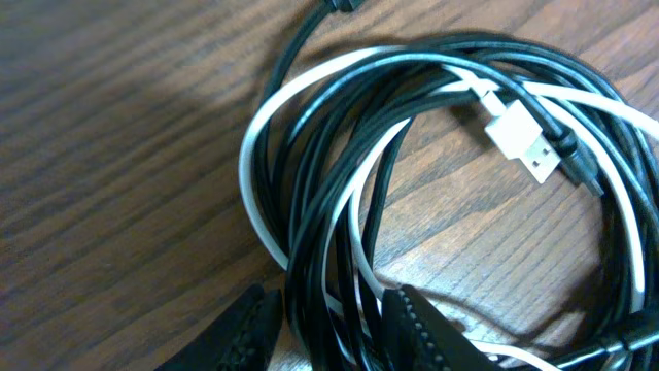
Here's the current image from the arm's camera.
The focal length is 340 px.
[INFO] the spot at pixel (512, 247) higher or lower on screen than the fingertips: higher
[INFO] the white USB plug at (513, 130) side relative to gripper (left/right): right
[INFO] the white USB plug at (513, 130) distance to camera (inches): 4
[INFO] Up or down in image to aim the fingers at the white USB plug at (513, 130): up
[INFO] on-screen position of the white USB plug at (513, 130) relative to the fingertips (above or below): above
